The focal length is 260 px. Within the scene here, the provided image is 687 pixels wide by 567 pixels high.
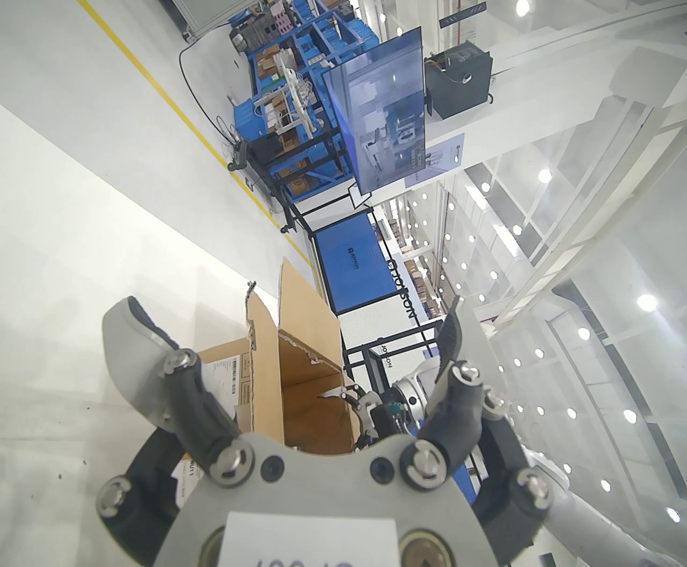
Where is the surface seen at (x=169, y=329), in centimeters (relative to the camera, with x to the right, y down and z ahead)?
(-23.3, 6.0, 37.1)

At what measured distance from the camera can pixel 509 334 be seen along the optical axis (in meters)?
5.82

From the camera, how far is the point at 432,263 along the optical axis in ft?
19.89

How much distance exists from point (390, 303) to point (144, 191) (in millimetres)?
2847

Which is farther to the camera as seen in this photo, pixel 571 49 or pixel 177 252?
pixel 571 49

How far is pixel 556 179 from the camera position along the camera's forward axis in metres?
3.80

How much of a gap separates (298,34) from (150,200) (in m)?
4.42

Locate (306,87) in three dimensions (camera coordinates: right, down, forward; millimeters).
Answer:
(-217, -2020, 2518)

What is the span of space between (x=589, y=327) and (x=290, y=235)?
201.77 inches

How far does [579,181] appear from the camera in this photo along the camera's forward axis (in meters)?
3.51

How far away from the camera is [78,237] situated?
294 millimetres

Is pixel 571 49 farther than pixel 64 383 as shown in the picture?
Yes

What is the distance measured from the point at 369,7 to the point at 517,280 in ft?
17.78

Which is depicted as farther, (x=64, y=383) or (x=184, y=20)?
(x=184, y=20)

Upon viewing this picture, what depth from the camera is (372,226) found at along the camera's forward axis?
3932 millimetres

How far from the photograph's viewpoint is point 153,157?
55.44 inches

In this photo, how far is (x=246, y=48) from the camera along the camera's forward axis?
4.08m
